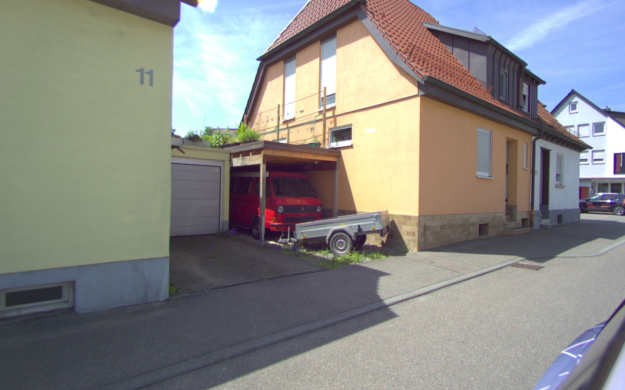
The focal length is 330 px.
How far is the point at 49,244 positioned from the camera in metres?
3.50

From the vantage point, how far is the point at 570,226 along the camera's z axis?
1360 centimetres

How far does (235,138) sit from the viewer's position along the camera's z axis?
10151mm

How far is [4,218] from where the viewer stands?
3270mm

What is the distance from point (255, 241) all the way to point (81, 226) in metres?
4.96

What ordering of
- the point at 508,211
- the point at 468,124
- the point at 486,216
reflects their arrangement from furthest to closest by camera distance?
the point at 508,211 → the point at 486,216 → the point at 468,124

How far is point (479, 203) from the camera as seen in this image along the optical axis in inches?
380

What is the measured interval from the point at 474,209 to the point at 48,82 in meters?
9.72

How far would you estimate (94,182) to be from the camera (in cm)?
374

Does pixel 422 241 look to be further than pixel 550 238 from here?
No

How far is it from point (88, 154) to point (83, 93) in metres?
0.65

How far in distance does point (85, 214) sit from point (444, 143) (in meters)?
7.76

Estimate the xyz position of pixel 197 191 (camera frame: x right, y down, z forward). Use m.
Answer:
(-3.25, -0.10, 9.20)

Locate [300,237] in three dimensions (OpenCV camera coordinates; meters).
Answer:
(-0.28, 0.98, 7.92)

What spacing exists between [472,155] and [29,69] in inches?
380

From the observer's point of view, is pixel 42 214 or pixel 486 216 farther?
pixel 486 216

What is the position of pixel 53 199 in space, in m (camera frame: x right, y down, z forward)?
(-2.80, 0.04, 3.51)

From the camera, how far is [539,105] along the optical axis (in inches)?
668

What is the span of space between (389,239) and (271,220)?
321 cm

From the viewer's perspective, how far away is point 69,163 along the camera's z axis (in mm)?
3594

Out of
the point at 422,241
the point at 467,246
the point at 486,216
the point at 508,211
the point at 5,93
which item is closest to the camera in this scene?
the point at 5,93

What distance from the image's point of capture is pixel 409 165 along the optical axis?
26.3ft
